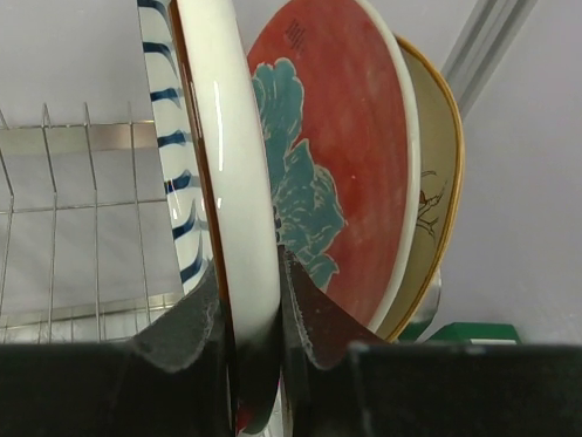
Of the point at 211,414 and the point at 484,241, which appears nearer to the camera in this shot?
the point at 211,414

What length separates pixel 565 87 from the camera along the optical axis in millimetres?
352

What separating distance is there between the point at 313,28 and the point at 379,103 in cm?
8.0

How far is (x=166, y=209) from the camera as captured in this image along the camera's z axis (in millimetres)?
497

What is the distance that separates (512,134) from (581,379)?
0.41 metres

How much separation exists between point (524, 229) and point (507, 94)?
4.58 inches

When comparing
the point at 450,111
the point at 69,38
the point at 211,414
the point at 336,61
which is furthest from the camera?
the point at 69,38

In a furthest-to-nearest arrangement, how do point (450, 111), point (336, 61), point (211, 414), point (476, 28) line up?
point (476, 28) > point (336, 61) > point (450, 111) > point (211, 414)

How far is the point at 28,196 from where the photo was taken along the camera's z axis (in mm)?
421

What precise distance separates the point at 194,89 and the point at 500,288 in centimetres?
40.9

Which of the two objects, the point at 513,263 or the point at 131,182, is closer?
the point at 513,263

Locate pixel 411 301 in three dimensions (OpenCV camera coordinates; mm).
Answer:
(54, 37, 212)

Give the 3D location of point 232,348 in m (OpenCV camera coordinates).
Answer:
(-0.012, 0.027, 0.097)

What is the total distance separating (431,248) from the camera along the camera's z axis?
20.7 cm

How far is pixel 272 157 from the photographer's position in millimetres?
313

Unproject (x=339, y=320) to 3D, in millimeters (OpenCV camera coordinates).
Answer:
(9, 20, 90)

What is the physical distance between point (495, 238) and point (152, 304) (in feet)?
1.39

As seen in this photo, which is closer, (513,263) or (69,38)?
(69,38)

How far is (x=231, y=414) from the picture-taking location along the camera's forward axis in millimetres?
104

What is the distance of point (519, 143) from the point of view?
1.290 feet

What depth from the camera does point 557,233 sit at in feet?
1.21

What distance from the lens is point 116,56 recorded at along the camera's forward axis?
330mm
